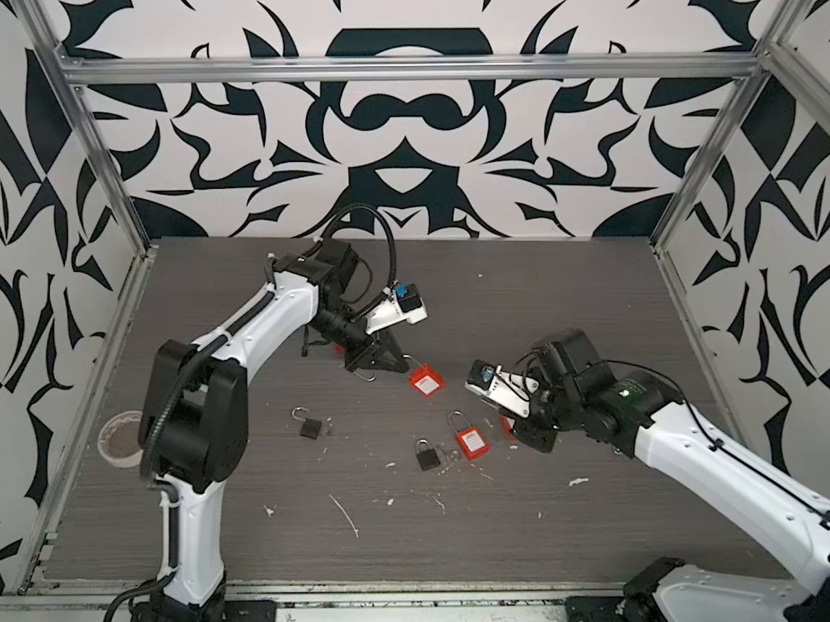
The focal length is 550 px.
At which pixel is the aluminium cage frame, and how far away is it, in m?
(759, 62), 0.939 m
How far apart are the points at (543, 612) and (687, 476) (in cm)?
37.4
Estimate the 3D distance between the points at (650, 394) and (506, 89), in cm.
66.2
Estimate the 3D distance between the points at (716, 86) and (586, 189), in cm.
29.7
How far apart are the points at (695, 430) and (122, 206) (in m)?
1.124
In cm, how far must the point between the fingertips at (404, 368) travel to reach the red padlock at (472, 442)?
18.3
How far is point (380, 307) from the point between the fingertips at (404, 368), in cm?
12.6
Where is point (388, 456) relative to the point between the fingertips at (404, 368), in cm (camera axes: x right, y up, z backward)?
-2.5, -15.6, -5.9
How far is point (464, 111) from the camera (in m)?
1.058
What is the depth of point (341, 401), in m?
0.989
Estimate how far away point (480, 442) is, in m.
0.917
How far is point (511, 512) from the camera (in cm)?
86.3
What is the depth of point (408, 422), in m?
0.962
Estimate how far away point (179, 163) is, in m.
1.133
